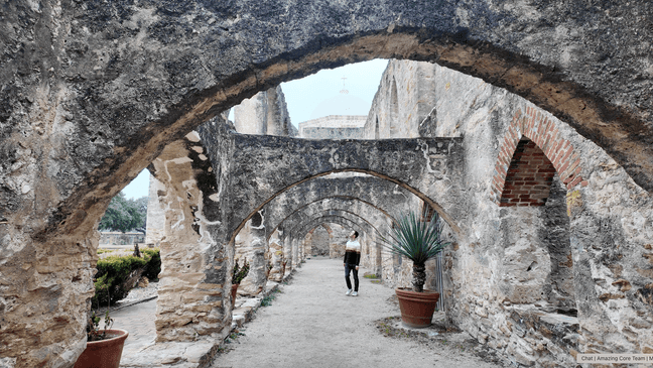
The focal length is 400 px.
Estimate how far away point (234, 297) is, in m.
6.367
